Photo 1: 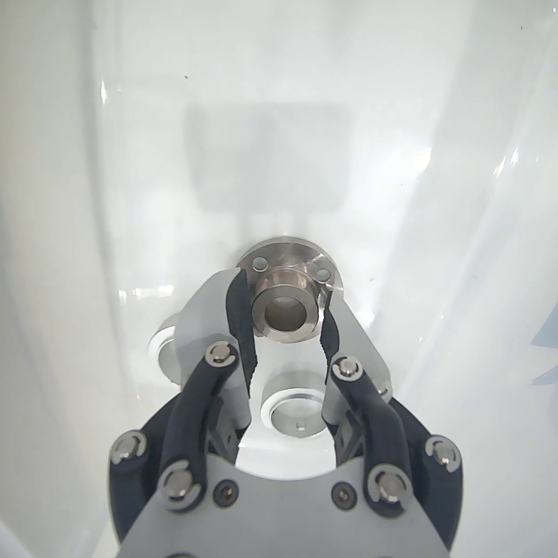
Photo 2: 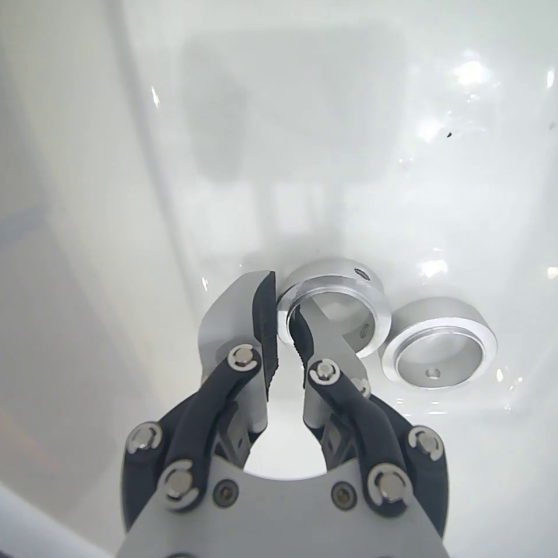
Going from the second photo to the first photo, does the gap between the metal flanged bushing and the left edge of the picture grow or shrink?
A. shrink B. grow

A

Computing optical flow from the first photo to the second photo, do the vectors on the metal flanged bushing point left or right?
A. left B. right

B

